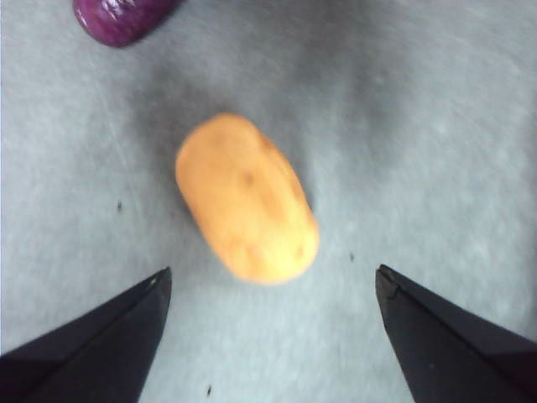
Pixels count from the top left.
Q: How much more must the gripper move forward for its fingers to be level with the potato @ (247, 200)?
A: 5.4 cm
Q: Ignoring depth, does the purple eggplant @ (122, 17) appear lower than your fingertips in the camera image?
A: No
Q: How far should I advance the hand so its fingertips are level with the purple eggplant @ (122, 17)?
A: 9.3 cm
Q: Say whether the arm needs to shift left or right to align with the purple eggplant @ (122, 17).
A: Left
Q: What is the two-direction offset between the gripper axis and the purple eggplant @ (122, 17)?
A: 7.5 cm left, then 9.1 cm up
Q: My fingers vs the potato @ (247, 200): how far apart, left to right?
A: 1.3 cm left
